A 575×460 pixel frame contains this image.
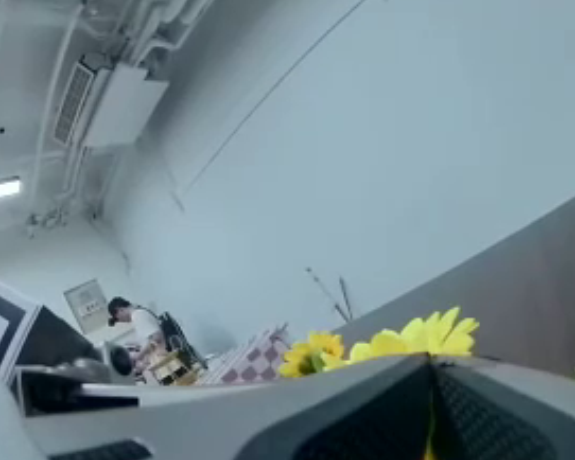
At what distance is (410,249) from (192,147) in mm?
2056

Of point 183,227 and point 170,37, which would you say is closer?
point 170,37

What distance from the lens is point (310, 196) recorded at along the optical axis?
2228mm

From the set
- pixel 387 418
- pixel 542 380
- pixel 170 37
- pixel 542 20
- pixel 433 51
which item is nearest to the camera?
pixel 542 380

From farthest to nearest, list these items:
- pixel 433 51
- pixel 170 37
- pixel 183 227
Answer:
pixel 183 227 → pixel 170 37 → pixel 433 51

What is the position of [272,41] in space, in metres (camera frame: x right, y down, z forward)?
(-0.181, -1.268, 2.089)

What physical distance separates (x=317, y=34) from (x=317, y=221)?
48.47 inches

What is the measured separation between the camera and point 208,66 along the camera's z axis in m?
2.541

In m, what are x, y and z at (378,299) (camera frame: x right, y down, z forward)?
(0.593, 0.490, 2.146)

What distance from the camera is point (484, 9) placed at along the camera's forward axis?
118.9cm

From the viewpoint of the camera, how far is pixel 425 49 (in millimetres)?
1460

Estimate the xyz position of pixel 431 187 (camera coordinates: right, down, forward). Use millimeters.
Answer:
(794, -235, 1673)

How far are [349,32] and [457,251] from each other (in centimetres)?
148.3

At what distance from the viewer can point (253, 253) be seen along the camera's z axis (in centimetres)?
276.7

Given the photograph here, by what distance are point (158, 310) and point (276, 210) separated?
2.619m

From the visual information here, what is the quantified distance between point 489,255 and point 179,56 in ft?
9.926

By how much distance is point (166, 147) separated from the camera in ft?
10.377

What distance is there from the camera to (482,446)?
73 mm

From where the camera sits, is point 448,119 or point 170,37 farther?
point 170,37

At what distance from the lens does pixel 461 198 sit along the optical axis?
1579 mm

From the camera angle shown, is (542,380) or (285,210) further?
(285,210)

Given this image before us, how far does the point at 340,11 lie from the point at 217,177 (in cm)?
161.3

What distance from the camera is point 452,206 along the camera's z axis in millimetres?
1625
